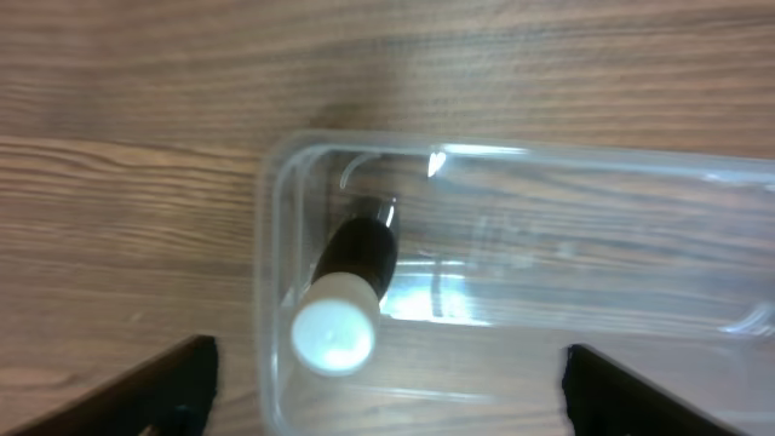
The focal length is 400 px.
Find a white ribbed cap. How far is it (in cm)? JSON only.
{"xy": [337, 315], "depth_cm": 12.7}
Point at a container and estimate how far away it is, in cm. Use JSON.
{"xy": [598, 247], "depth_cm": 24.6}
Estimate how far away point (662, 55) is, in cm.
21.6
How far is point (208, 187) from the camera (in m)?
0.236
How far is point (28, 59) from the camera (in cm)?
21.7
